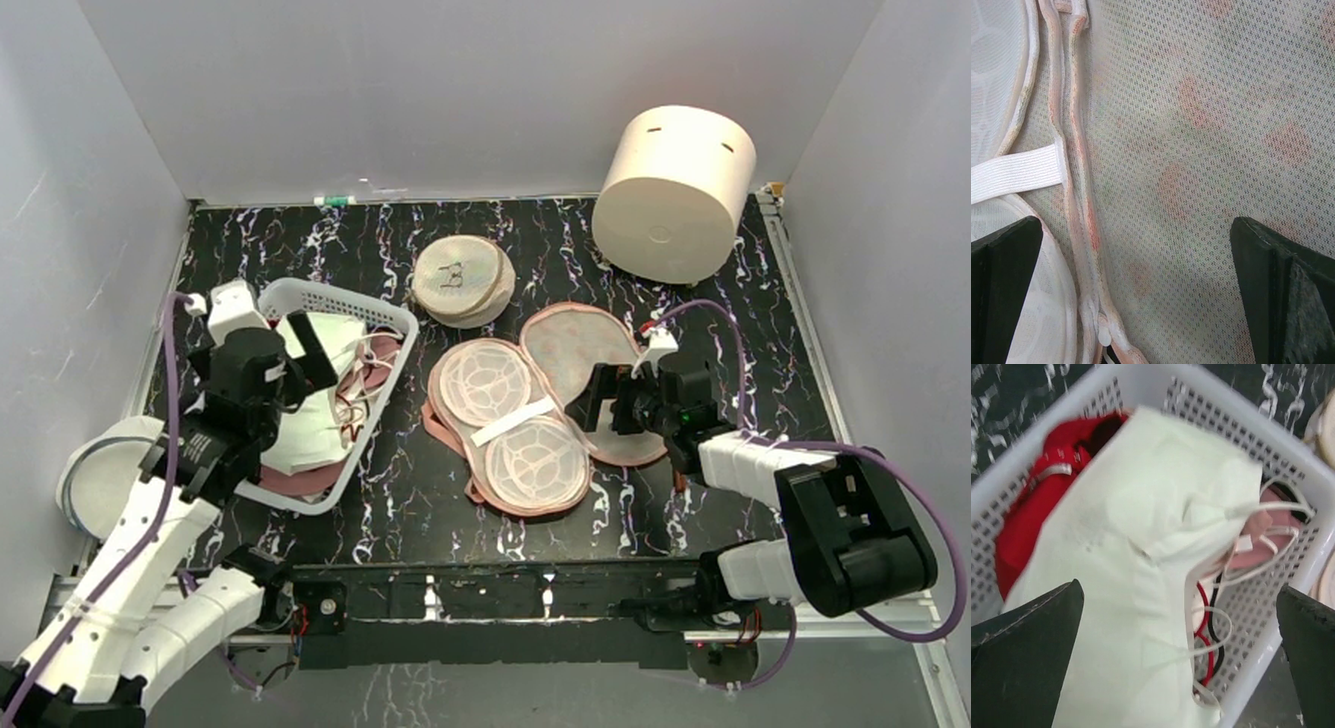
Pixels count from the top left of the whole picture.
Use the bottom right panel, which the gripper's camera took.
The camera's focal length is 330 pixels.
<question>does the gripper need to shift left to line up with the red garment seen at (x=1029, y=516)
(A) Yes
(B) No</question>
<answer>(A) Yes</answer>
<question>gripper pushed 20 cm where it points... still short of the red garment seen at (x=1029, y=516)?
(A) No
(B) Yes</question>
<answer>(A) No</answer>
